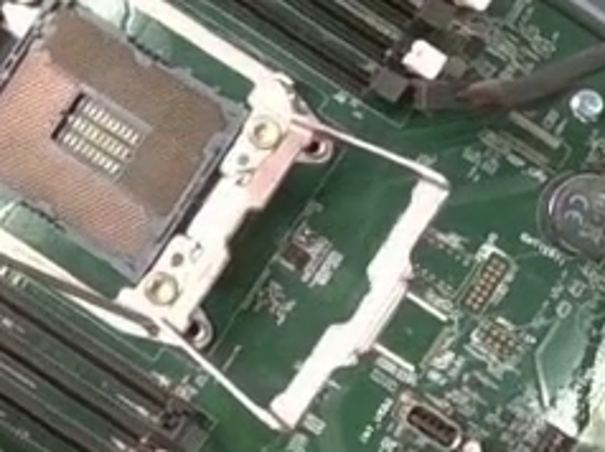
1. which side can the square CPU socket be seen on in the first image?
Left
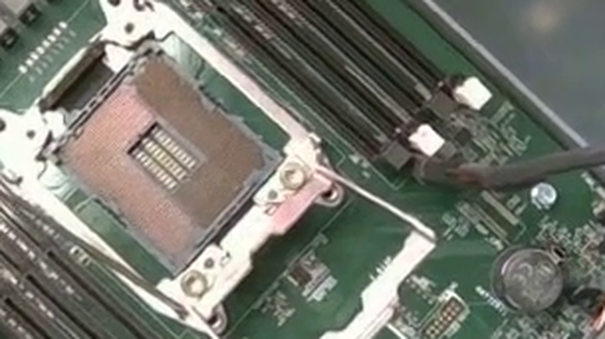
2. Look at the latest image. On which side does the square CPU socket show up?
Left
